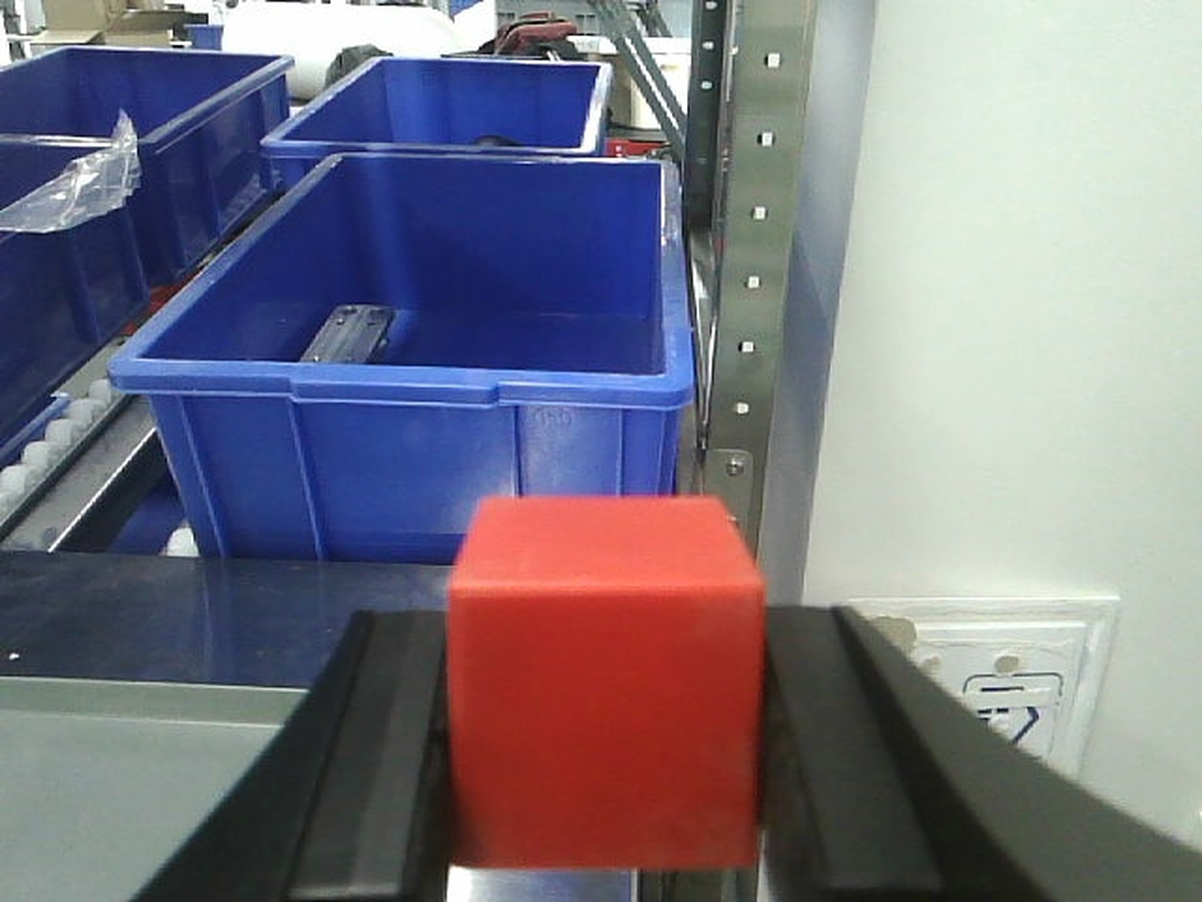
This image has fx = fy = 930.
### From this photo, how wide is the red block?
~1.3 in

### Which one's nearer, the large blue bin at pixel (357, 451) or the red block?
The red block

